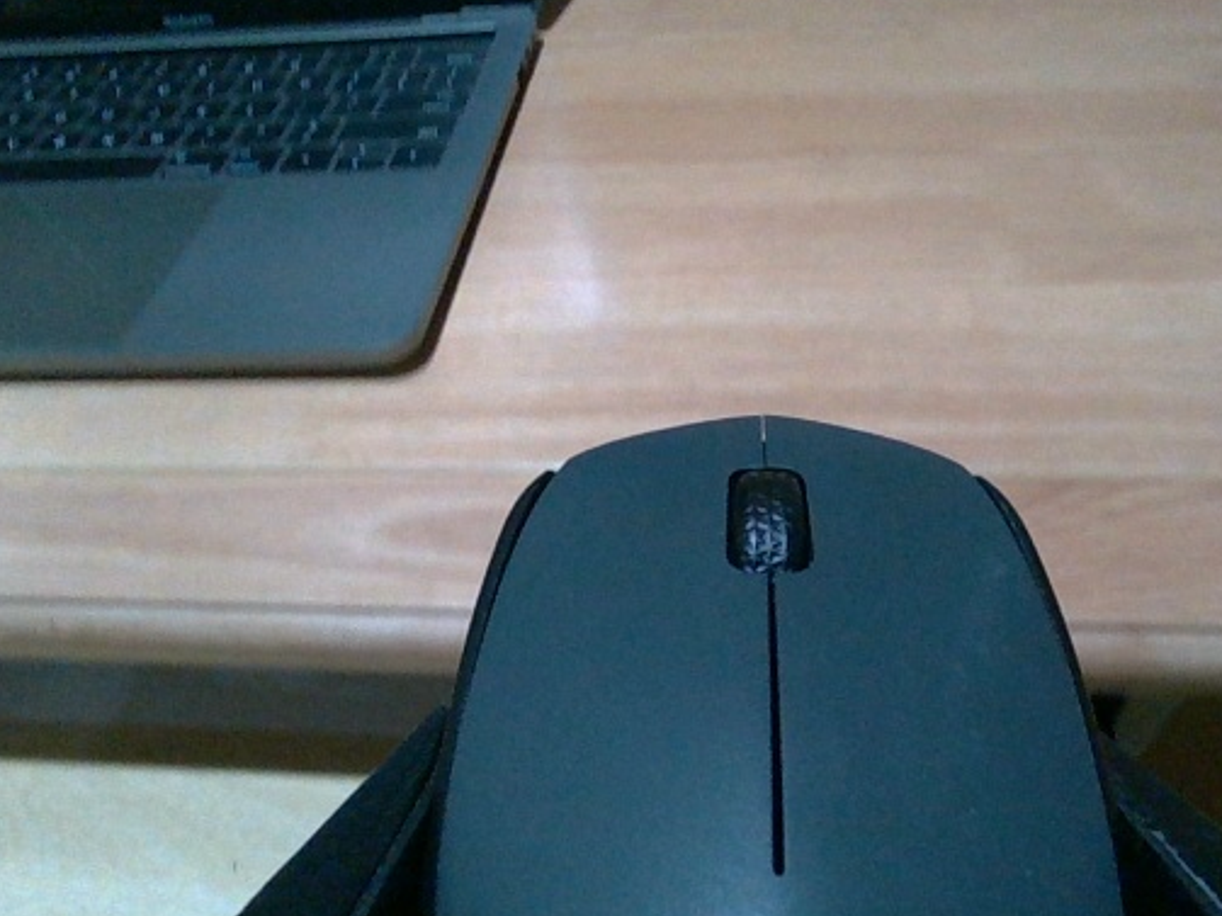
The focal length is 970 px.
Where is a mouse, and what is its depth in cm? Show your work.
Location: (773, 805)
Edges: (443, 753), (1096, 753)
Size in pixels = 1096 - 443 = 653 px
True size ≈ 5.4 cm
Distance from the camera = focal length × true size / size in pixels = 970 × 5.4 / 653 = 8.0 cm
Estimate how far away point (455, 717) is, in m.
0.085
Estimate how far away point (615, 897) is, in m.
0.071
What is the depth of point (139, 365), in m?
0.269
